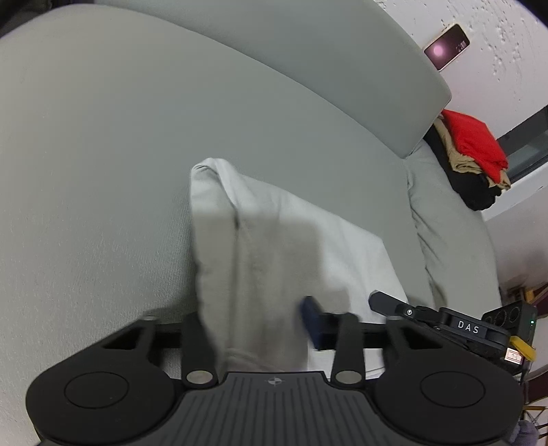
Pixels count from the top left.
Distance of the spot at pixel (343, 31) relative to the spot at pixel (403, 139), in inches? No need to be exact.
11 in
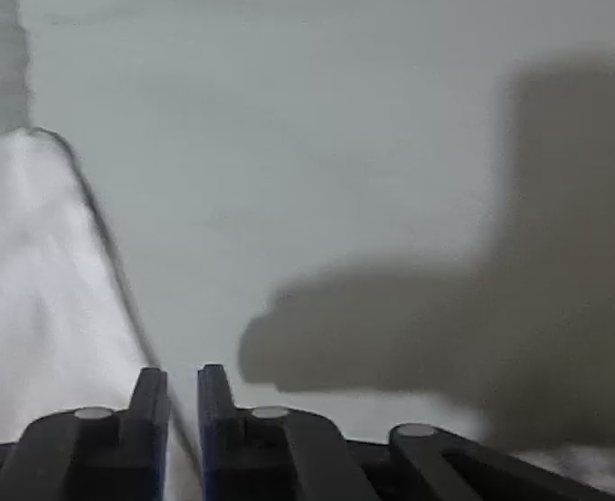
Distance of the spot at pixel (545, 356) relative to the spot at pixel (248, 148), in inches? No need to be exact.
5 in
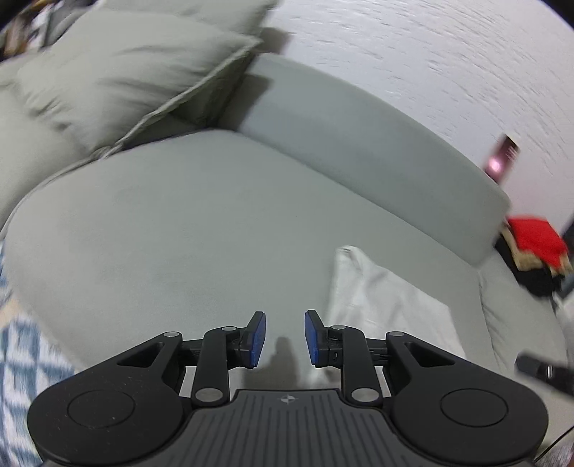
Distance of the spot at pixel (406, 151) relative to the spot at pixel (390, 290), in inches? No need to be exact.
16 in
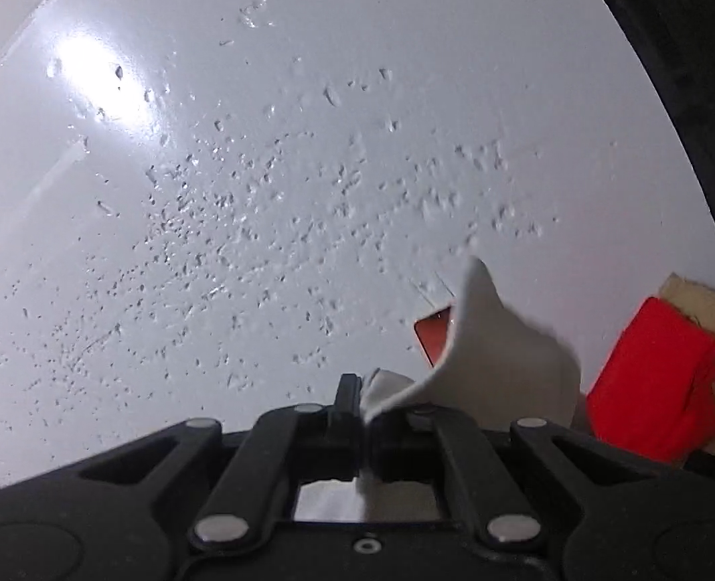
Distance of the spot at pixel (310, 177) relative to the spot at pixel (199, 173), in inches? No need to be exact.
7 in
